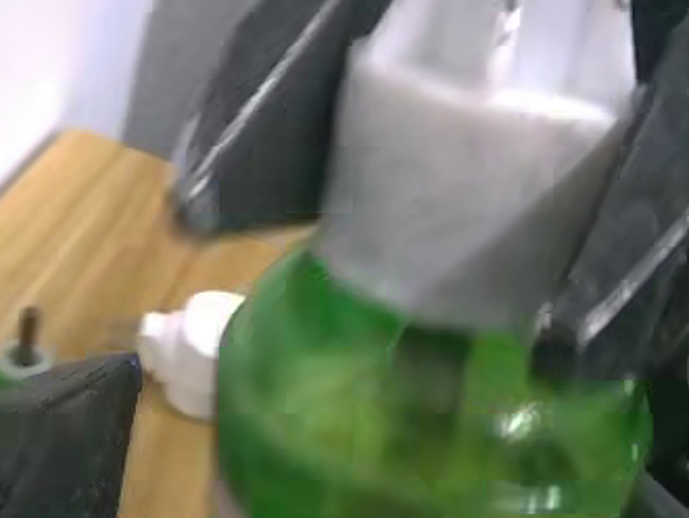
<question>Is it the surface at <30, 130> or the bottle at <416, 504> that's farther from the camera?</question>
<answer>the surface at <30, 130></answer>
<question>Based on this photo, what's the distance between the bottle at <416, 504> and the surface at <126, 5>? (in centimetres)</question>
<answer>60.8cm</answer>
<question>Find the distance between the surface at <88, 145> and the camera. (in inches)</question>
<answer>21.9in</answer>
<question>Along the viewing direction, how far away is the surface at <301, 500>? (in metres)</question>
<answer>0.082m</answer>
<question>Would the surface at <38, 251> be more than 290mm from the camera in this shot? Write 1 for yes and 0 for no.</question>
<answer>1</answer>
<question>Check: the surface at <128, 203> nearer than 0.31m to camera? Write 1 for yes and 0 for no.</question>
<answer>0</answer>
